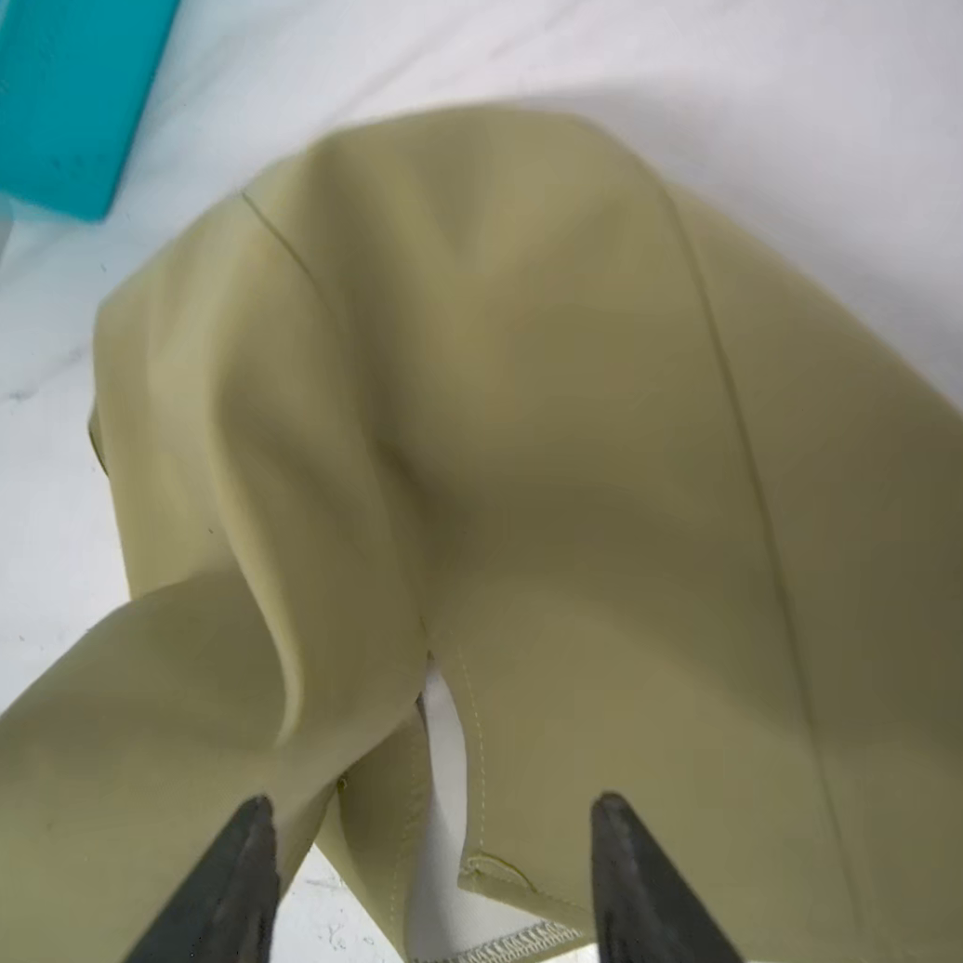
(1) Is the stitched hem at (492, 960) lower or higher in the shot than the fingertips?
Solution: lower
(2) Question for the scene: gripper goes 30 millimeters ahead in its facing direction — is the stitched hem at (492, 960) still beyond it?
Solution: yes
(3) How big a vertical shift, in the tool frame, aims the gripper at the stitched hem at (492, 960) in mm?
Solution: down by 141 millimeters
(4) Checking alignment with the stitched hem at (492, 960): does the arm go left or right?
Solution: right
